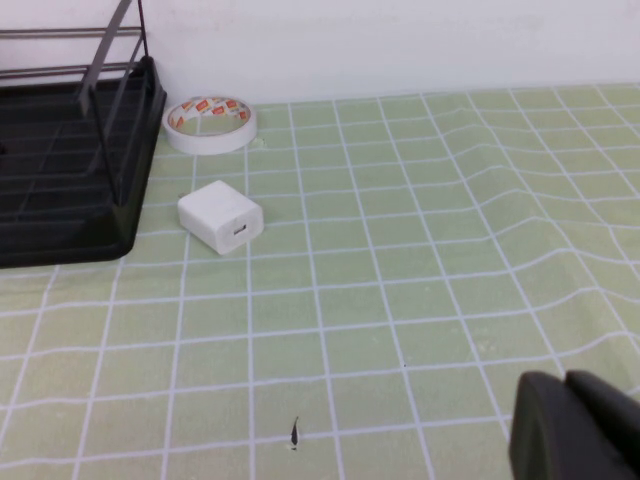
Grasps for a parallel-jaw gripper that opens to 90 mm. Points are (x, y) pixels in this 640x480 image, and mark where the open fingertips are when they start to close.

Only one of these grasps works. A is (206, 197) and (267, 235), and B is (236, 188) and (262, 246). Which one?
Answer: A

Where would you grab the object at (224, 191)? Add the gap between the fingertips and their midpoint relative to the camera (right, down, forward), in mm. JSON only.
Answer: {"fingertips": [[204, 252], [274, 227]], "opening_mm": 60, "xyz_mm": [-61, -10, 477]}

